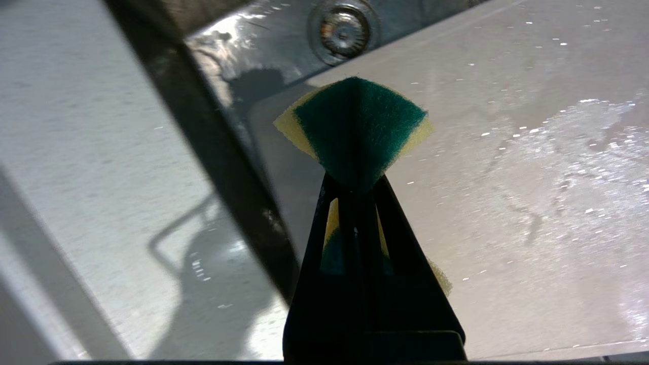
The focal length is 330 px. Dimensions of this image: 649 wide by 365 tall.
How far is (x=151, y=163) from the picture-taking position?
1.076 feet

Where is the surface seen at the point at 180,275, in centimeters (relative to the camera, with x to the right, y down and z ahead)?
(-14.7, 8.9, 33.3)

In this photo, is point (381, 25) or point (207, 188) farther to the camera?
point (381, 25)

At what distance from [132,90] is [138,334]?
0.810ft

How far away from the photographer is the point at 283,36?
1.772ft

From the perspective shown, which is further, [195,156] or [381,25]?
[381,25]

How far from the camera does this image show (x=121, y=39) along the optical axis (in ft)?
1.055

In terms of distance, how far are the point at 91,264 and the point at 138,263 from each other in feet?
0.150

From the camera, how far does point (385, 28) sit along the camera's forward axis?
55.8 cm

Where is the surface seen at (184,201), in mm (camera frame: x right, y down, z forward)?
(-141, 14, 330)

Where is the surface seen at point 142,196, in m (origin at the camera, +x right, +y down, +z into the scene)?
(-0.183, 0.009, 0.328)

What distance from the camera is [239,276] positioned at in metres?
0.334

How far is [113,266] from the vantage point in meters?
0.329

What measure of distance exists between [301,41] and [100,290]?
44.8cm

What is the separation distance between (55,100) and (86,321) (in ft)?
0.708

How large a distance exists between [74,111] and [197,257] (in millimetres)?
187

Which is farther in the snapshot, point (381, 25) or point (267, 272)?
point (381, 25)

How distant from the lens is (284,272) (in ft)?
1.218

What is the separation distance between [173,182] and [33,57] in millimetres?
177

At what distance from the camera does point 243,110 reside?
1.761 feet

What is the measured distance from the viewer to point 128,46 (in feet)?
1.061
